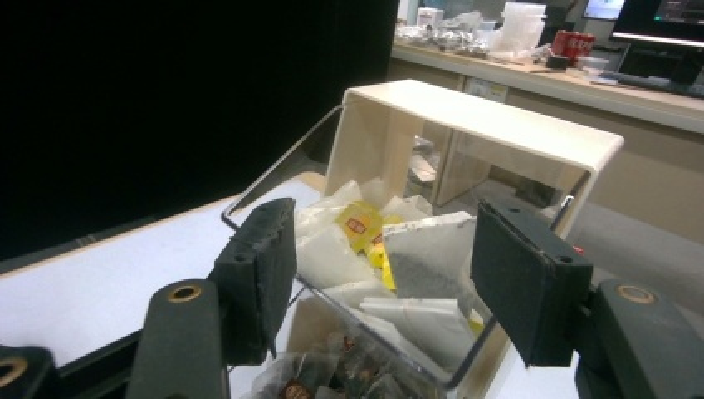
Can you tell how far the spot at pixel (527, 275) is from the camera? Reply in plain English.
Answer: Depth: 2.9 in.
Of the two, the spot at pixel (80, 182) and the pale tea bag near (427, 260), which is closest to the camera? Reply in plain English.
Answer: The pale tea bag near (427, 260) is in front.
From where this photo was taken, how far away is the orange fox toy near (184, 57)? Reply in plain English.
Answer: I can't tell, because I don't see any orange fox toy.
